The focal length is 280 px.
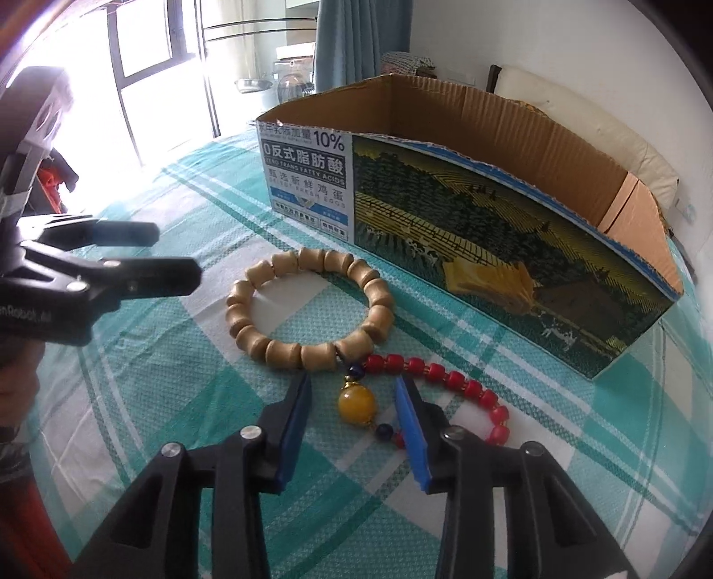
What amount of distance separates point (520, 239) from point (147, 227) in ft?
0.758

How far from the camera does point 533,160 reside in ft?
0.675

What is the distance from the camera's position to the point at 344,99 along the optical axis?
0.210 meters

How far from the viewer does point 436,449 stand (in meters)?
0.071

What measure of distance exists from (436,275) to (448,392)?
0.222 ft

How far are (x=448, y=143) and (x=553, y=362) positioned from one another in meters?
0.253

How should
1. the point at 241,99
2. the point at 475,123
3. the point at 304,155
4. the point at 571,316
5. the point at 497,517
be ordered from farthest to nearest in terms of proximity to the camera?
the point at 241,99, the point at 475,123, the point at 304,155, the point at 571,316, the point at 497,517

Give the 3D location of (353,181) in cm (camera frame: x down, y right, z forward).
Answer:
(-7.1, 0.1, 14.1)

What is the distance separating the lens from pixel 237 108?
6.835ft

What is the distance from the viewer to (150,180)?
0.914 feet

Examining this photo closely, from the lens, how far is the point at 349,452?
0.108 metres

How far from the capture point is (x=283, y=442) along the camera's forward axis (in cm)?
7.3

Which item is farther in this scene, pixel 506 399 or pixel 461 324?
pixel 461 324

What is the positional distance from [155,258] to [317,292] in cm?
9.2

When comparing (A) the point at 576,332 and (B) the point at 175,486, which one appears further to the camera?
(A) the point at 576,332

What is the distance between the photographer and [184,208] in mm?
222

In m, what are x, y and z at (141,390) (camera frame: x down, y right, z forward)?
(0.048, -0.121, 0.118)
